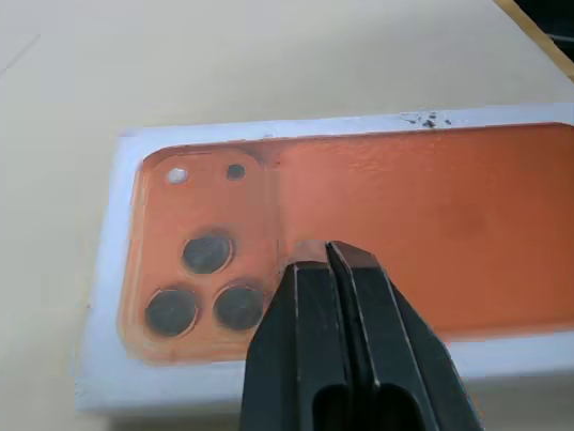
### Give an estimate of the distance between the surface at [348, 287] and the surface at [347, 121].
Looks like 8.0 cm.

### Looking at this photo, is the surface at [397, 162] farther from the camera than the surface at [571, 334]?
Yes.

### What's the distance from my viewpoint to the surface at [365, 194]?
I'd say 12.1 cm.

### In terms of distance to the camera, which is greater: the surface at [394, 237] or the surface at [347, 121]?
The surface at [347, 121] is further.

### Does the surface at [315, 194] or the surface at [348, 287] sit farther from the camera?
the surface at [315, 194]

### What is the Euclidean distance between the surface at [397, 162] and the surface at [394, 237]?
Just about 2.7 cm.

